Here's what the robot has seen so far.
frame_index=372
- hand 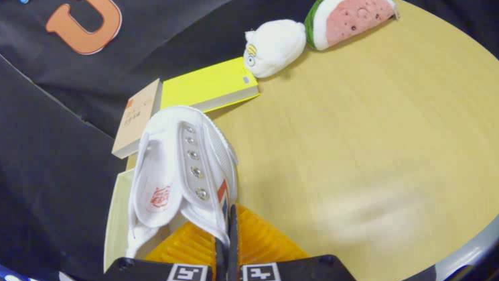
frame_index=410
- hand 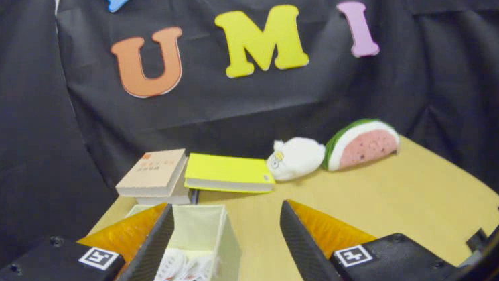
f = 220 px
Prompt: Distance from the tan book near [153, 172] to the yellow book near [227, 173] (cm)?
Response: 23.3

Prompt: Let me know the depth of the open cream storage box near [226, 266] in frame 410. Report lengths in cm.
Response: 29.4

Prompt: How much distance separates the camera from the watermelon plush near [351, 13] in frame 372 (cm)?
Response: 40.5

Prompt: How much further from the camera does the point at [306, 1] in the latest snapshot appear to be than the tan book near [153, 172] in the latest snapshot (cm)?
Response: 11.0

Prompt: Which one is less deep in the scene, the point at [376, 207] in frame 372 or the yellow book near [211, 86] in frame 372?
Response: point at [376, 207] in frame 372

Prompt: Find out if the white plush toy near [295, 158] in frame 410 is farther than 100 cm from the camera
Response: no

